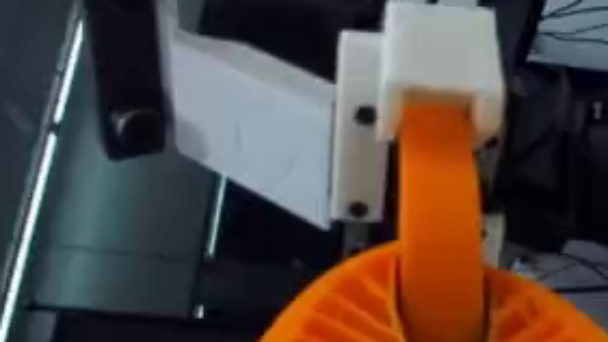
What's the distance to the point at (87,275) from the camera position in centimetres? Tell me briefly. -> Close to 323 centimeters.
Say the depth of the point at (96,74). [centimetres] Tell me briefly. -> Somewhere near 35 centimeters.
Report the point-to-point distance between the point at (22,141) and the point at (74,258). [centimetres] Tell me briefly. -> About 49 centimeters, straight-line.
